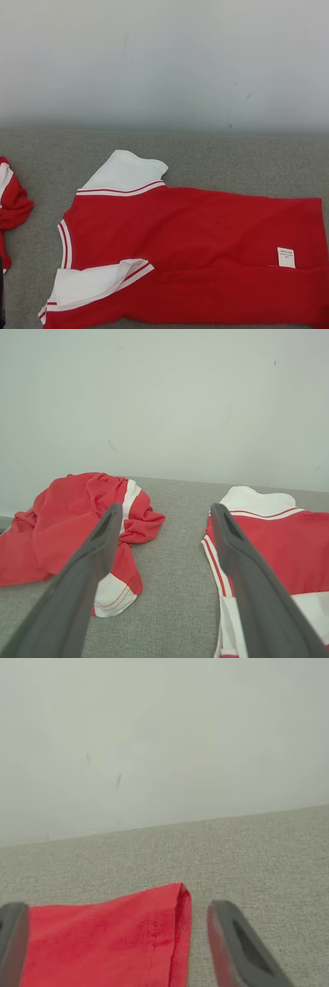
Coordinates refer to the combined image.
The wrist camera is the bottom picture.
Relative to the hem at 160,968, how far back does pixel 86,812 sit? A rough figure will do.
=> 14 inches
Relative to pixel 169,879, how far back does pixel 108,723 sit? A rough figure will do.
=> 8 inches
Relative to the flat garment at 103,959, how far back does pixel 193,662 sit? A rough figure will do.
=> 10 inches
